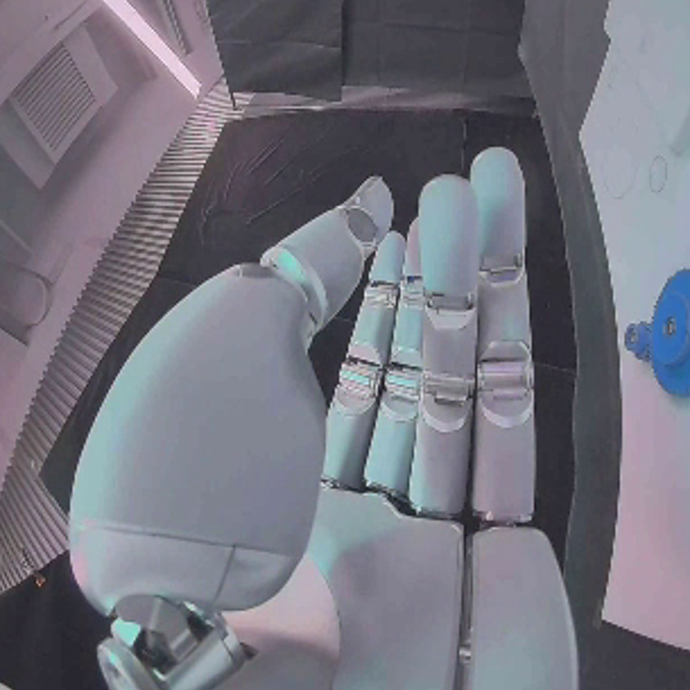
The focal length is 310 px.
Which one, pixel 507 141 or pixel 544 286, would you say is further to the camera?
pixel 507 141

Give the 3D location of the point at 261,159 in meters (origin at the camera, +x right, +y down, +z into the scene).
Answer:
(-0.332, -0.607, 1.124)

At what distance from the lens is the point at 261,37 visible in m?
1.012

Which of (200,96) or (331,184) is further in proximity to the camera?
(200,96)

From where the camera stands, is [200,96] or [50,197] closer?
[50,197]

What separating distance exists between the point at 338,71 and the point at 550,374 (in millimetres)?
1164

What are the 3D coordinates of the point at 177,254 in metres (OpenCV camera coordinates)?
(-0.626, -0.268, 1.017)

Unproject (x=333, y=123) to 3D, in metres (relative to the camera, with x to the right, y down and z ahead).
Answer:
(-0.030, -0.723, 1.124)

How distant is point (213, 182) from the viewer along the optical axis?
113.5cm

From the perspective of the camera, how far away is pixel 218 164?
46.47 inches

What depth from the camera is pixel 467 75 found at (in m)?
0.955

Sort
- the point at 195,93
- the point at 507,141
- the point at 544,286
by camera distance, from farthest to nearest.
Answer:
the point at 195,93 > the point at 507,141 > the point at 544,286

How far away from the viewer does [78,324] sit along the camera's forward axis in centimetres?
99.6

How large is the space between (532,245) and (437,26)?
0.706 m

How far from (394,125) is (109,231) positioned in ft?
4.591

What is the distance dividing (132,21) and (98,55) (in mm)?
504

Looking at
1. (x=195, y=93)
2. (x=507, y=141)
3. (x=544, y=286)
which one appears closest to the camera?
(x=544, y=286)

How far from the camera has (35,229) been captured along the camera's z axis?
1013mm

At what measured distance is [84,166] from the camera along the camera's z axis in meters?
1.189

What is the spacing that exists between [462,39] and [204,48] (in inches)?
78.44

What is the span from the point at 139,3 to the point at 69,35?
0.784m

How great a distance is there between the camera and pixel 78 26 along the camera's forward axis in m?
0.923

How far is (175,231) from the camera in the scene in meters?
1.069
